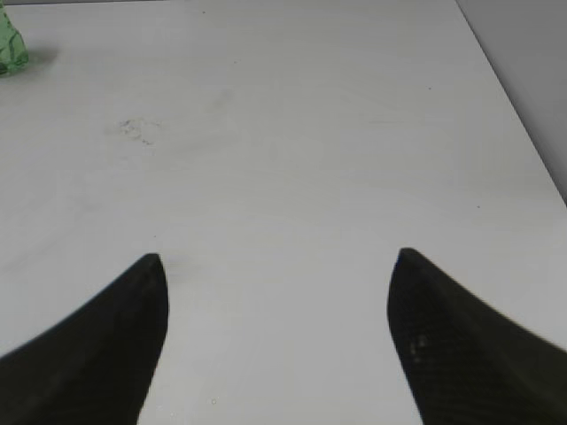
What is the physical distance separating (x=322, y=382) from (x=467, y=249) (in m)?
0.17

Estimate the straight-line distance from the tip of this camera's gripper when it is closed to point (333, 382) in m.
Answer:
0.23

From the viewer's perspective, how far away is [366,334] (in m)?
0.34

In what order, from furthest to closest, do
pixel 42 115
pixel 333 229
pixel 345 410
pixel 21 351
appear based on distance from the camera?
1. pixel 42 115
2. pixel 333 229
3. pixel 345 410
4. pixel 21 351

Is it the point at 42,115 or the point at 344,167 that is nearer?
the point at 344,167

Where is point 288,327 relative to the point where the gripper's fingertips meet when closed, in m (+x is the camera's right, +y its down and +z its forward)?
(0.003, 0.077, 0.219)

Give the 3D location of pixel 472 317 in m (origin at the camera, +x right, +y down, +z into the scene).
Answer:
(0.037, 0.024, 0.086)

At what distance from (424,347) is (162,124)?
0.43 meters

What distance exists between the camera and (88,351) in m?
0.07

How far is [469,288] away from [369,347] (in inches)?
3.93

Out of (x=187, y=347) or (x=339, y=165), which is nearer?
(x=187, y=347)

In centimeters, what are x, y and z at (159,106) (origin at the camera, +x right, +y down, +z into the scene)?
(-14.2, -10.2, 49.5)

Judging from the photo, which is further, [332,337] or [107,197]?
[107,197]

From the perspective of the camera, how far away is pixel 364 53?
0.55 metres

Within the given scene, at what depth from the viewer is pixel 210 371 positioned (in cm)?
32.0

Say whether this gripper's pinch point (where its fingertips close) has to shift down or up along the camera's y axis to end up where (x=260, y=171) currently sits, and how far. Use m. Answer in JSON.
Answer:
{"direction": "up", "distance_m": 0.051}

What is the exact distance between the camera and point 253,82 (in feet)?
1.71

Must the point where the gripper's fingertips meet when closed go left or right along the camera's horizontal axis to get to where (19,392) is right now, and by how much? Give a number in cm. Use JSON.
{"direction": "left", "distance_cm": 3.6}

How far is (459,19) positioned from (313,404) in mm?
531

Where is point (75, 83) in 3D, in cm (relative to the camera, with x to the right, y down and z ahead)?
(-24.9, -13.4, 52.0)

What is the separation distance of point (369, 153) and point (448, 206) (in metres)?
0.09

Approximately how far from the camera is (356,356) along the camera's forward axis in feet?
1.07

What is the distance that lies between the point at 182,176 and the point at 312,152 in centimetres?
13.5

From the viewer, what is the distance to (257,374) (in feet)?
1.04

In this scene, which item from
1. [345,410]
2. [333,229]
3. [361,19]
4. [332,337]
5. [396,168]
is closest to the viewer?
[345,410]

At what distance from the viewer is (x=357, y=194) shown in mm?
418

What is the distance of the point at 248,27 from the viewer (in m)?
0.59
